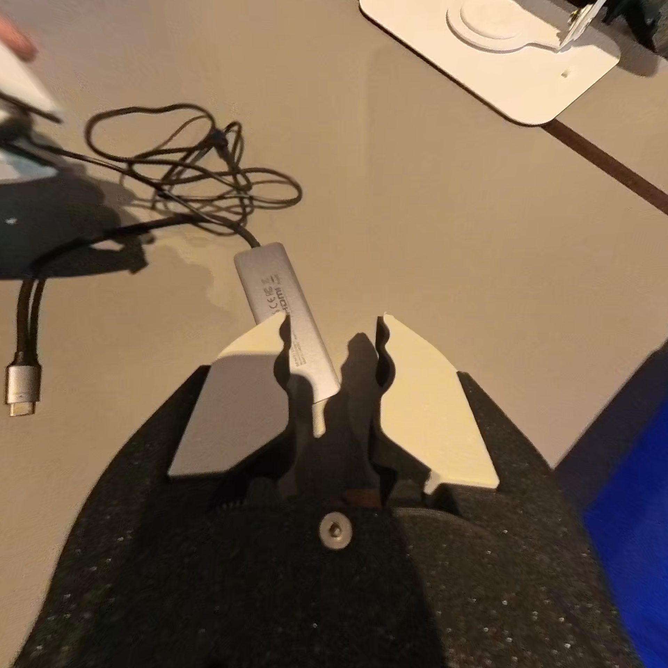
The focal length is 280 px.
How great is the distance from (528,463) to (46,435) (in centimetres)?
22.6

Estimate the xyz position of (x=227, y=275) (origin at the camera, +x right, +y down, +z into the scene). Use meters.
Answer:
(-0.072, -0.040, 0.190)

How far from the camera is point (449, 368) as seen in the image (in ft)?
0.298

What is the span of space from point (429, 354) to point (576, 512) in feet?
0.502

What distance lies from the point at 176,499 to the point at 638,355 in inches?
10.66

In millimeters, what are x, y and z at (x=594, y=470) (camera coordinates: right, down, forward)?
(154, 81, 166)

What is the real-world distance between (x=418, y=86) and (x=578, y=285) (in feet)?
0.714

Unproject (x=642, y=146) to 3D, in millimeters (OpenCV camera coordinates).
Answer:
(268, -163, 243)

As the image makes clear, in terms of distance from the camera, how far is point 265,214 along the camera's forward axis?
20.6 cm

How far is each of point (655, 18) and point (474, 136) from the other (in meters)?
2.573

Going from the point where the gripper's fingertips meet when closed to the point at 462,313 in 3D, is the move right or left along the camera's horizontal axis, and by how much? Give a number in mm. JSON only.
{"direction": "right", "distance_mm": 88}

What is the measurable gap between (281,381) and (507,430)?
2.84 inches

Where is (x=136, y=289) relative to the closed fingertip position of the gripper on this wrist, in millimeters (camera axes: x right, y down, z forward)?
(-129, -18, 41)

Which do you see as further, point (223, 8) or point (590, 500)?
point (223, 8)

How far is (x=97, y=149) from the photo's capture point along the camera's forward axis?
21.3 cm

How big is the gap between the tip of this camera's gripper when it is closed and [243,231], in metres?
0.106

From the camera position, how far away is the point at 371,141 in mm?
230

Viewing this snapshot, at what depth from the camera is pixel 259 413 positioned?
0.074 m

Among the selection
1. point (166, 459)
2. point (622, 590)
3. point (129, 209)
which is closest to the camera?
point (166, 459)

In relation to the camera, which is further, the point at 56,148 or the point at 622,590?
the point at 56,148

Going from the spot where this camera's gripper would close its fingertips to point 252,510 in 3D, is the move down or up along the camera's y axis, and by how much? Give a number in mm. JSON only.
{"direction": "down", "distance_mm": 43}

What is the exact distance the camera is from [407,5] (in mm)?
278

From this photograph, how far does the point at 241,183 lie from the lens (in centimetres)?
21.2

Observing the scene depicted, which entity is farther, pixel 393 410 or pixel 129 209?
pixel 129 209

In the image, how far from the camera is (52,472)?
0.496 feet

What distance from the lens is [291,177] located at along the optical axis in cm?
21.6

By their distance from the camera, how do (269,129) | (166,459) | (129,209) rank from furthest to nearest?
(269,129), (129,209), (166,459)
